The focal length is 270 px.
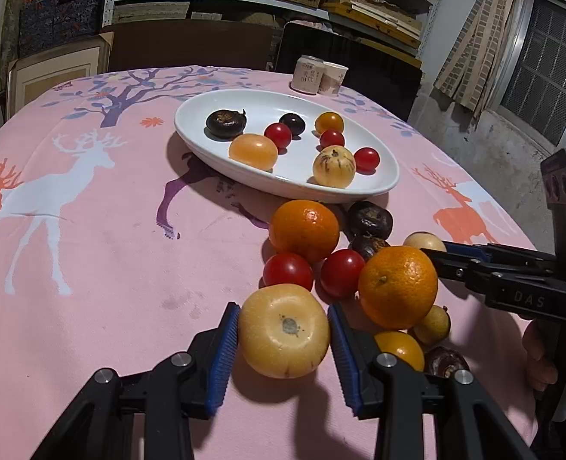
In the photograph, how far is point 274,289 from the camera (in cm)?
11.4

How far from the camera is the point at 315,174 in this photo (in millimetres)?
236

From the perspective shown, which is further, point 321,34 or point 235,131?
point 321,34

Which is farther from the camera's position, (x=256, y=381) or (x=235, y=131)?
(x=235, y=131)

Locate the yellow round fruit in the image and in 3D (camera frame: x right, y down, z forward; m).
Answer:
(284, 330), at (0.000, 0.040, 0.101)

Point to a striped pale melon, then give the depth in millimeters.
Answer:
(333, 167), 222 millimeters

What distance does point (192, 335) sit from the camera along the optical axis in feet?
0.42

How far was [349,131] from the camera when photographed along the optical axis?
0.36 metres

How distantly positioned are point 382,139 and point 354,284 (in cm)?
37.5

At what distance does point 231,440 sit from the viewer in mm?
91

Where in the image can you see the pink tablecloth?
(93, 263)

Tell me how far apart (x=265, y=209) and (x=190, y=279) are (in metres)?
0.09

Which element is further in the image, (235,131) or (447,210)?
(447,210)

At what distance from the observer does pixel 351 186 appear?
26.5cm

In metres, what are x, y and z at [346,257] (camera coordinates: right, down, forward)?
(0.039, 0.017, 0.160)

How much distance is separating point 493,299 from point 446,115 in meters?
1.77

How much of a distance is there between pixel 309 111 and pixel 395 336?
0.35 metres

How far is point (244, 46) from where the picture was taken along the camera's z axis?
1126 millimetres

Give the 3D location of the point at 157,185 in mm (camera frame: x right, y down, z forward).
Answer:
(-108, -39, 208)

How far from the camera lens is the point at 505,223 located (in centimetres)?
33.5

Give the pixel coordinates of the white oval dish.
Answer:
(377, 185)
